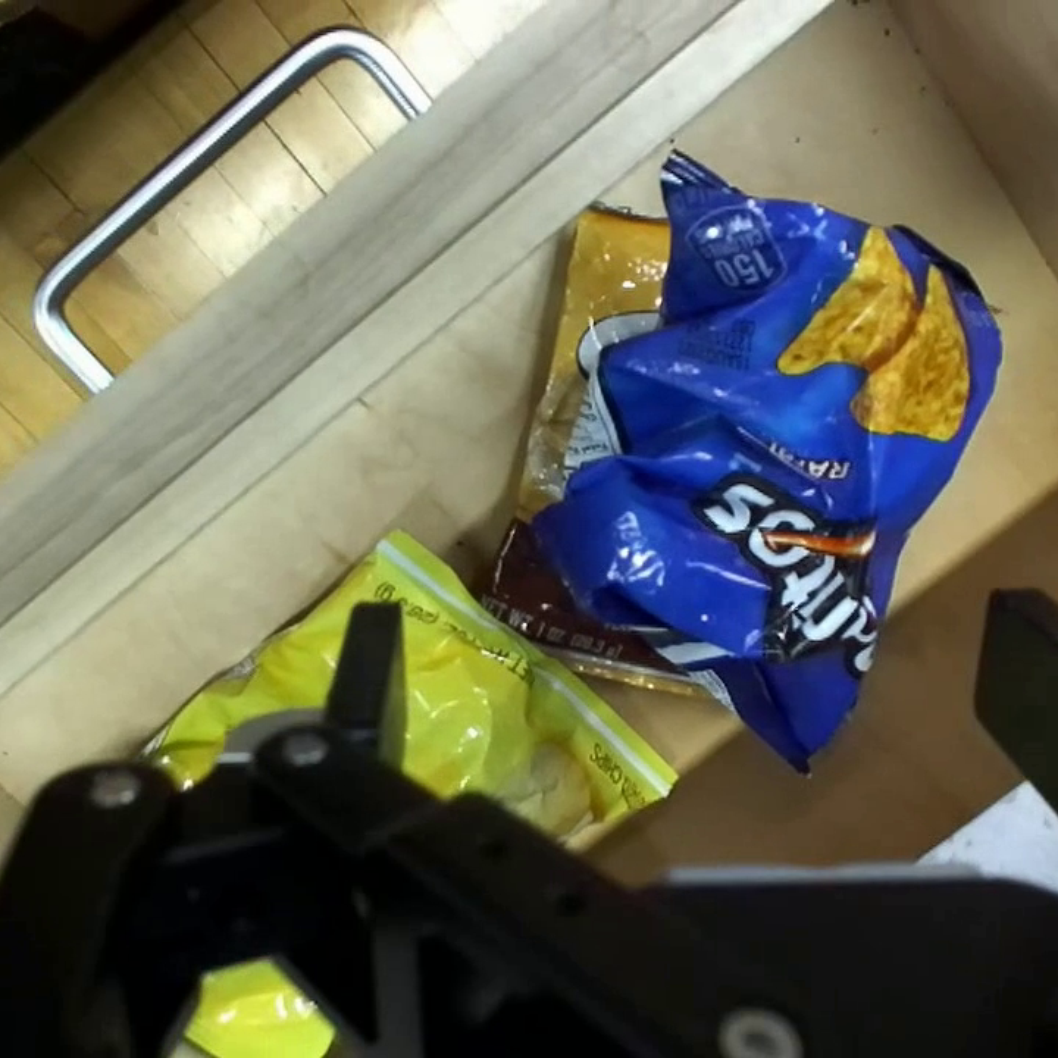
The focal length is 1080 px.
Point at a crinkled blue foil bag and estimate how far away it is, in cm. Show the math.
Pixel: (792, 406)
Edge pixels: (587, 380), (913, 524)
Size in the image = √((913 - 587)² + (524 - 380)²) = 356 px
Physical size ≈ 8.0 cm
Depth = focal length × physical size / size in the image = 1080 × 8.0 / 356 = 24.3 cm
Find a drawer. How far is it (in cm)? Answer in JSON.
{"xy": [1052, 130], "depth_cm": 25.2}
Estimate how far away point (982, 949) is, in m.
0.089
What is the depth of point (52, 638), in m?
0.214
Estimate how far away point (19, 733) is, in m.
0.323
